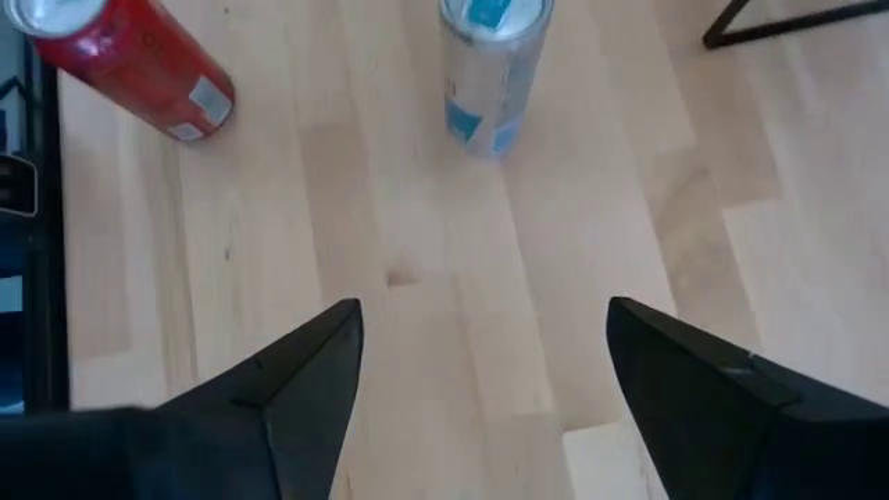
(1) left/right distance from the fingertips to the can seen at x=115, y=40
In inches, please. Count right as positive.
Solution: -7.2
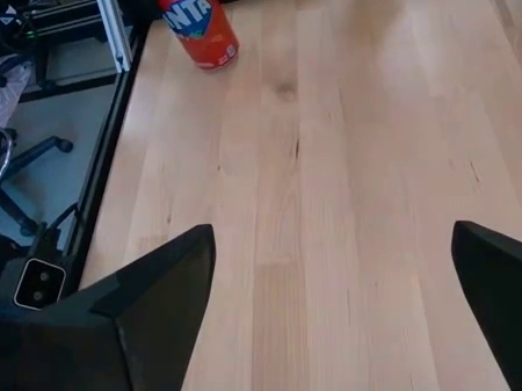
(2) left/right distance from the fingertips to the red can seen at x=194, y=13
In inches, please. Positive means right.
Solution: -5.0
